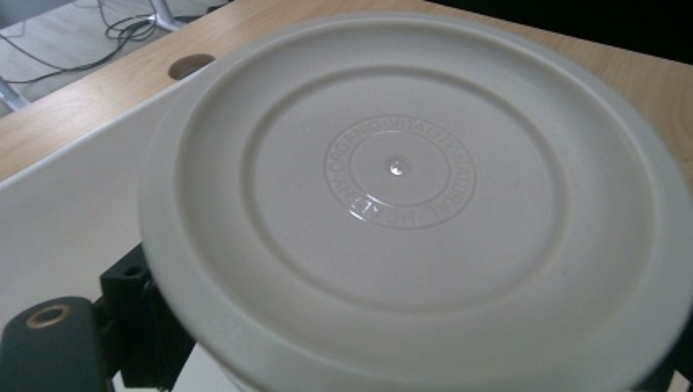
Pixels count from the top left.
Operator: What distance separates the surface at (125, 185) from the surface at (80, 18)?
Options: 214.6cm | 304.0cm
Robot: 214.6cm
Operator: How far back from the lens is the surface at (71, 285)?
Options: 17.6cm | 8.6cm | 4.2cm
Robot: 17.6cm
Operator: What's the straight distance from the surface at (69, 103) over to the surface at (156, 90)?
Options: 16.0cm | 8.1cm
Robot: 8.1cm
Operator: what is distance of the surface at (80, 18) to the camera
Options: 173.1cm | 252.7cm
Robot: 173.1cm
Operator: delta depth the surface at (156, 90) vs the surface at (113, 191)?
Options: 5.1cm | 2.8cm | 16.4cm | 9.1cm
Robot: 16.4cm
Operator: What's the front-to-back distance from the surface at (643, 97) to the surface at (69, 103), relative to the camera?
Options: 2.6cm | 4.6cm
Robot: 4.6cm
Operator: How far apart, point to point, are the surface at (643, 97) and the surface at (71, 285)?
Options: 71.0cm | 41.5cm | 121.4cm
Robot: 41.5cm
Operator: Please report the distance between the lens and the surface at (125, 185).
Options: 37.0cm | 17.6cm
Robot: 17.6cm
